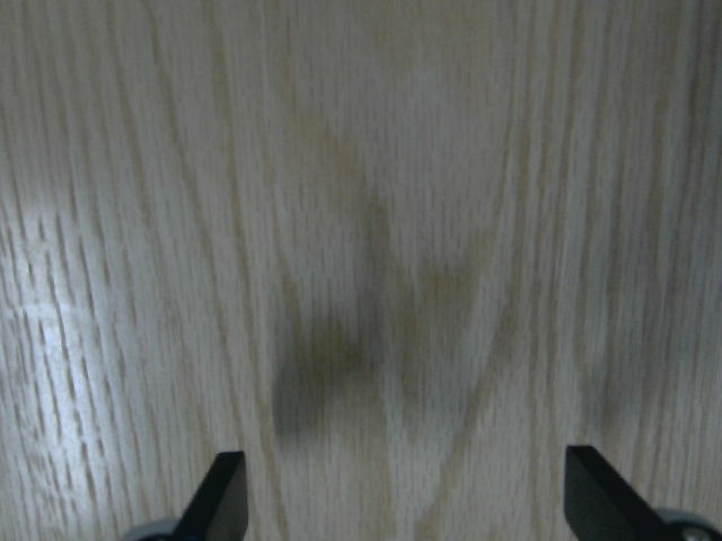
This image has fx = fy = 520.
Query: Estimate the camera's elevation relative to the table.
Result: 16.2 cm
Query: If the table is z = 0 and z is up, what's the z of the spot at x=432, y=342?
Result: 0.0 cm
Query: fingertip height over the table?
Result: 2.0 cm
